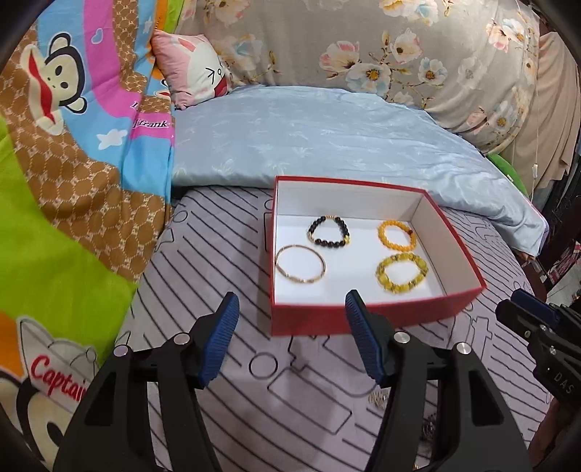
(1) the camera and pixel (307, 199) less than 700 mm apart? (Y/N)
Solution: Y
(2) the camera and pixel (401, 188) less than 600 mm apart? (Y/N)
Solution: Y
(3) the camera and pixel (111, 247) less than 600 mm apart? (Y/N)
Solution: Y
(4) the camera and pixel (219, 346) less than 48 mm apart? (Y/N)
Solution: N
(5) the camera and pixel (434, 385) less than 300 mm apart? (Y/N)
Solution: Y
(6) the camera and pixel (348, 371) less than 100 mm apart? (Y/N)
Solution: N
